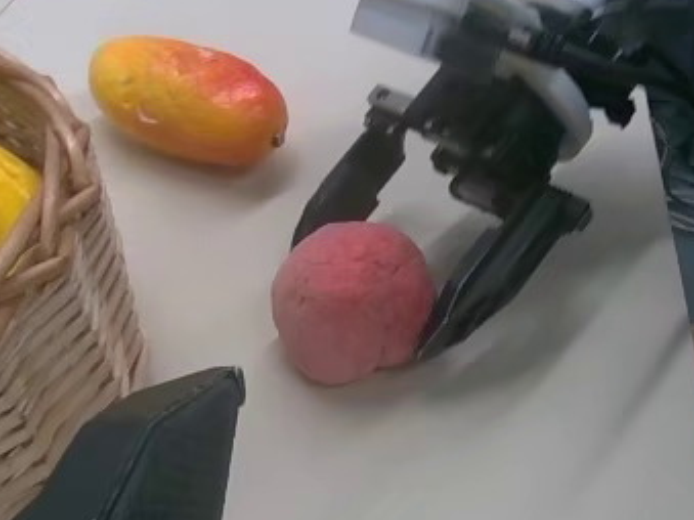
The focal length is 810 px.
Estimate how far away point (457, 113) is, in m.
0.295
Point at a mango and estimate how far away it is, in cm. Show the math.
Pixel: (195, 103)
Endpoints: (89, 75), (285, 127)
Span in the image = sqrt((285 - 89)^2 + (127 - 75)^2) = 203 px
True span: about 9.8 cm
Distance = focal length * true span / span in the image = 810 * 9.8 / 203 = 39.1 cm
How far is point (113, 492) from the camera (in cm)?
6.6
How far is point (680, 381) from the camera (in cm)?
31.1
